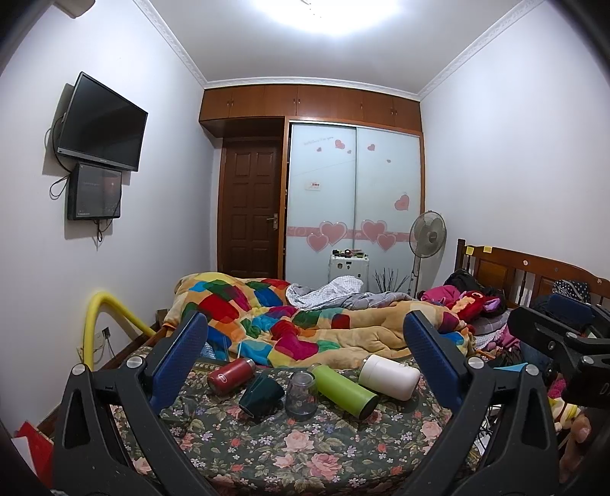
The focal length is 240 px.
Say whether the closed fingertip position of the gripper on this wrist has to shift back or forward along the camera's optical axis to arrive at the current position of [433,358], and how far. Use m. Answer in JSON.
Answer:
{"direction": "back", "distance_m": 0.049}

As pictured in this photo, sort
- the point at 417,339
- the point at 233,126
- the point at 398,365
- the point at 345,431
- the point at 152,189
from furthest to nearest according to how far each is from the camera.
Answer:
the point at 233,126 > the point at 152,189 > the point at 398,365 > the point at 345,431 > the point at 417,339

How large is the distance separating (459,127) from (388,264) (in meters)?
1.571

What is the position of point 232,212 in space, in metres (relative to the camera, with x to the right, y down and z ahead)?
(-0.961, -0.437, 2.952)

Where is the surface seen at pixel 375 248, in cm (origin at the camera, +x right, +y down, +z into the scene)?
(72.9, 3.3, 239.3)

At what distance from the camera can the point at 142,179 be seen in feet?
4.531

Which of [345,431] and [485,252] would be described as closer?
[345,431]

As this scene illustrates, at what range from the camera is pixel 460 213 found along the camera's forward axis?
1671 mm

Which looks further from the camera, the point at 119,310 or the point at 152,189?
the point at 152,189

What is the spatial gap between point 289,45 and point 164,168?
5.060ft

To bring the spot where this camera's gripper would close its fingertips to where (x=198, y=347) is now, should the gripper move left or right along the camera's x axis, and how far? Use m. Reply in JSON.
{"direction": "left", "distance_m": 0.053}

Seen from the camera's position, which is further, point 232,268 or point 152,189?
point 232,268

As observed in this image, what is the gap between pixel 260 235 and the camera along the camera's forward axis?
2984mm

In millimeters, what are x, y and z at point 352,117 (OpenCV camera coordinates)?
(490, -1370, 2208)

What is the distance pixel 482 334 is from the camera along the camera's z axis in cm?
93.0

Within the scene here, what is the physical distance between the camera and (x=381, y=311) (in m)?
0.932

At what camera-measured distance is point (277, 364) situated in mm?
707

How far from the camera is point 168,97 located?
4.804ft

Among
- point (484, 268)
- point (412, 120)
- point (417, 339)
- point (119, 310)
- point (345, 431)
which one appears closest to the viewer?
point (417, 339)

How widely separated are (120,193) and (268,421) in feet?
4.694

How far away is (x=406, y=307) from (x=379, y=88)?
2424 millimetres

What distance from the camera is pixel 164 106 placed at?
146.1cm

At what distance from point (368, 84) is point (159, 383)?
113.08 inches

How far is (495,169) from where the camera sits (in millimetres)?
1170

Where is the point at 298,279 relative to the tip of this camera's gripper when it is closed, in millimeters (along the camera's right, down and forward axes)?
(-78, 316, 2303)

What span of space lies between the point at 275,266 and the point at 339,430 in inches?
106.57

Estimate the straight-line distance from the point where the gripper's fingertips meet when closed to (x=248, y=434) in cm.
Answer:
40.5
